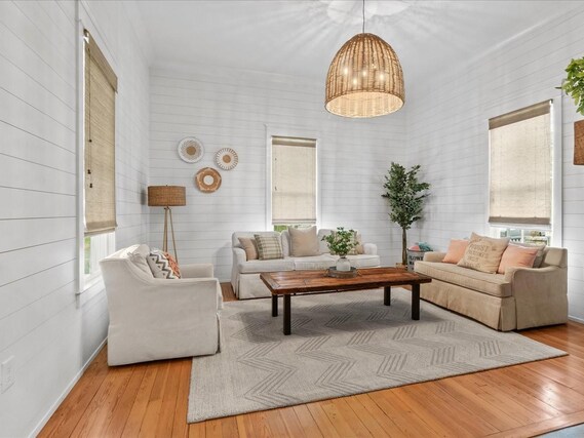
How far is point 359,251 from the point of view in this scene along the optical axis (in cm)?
518

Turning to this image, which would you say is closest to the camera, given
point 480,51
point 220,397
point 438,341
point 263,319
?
point 220,397

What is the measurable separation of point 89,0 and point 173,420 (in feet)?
9.94

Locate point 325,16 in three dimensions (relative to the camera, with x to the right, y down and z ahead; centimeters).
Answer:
(39, -234, 379)

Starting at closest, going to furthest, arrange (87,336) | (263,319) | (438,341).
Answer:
(87,336)
(438,341)
(263,319)

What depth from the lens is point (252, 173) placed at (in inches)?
211

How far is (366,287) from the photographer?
3185 mm

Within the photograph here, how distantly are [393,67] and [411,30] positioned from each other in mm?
1739

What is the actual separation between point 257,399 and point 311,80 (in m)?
4.99

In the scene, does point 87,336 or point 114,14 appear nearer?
point 87,336

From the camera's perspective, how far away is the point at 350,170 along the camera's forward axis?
591 centimetres

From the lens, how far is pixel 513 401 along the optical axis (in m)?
2.03

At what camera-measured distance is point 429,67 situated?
5110mm

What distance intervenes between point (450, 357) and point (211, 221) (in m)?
3.77

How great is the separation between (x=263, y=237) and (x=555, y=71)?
13.2 ft

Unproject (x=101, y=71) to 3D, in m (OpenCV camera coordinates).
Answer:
(-1.61, -1.24, 2.73)

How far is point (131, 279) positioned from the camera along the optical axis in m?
2.40

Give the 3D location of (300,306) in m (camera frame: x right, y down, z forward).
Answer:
(0.10, 1.06, 3.98)

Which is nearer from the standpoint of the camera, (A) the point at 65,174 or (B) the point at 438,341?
(A) the point at 65,174

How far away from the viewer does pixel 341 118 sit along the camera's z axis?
5.84 m

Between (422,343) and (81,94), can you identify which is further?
(422,343)

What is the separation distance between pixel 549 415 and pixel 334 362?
131cm

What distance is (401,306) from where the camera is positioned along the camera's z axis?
3965 millimetres
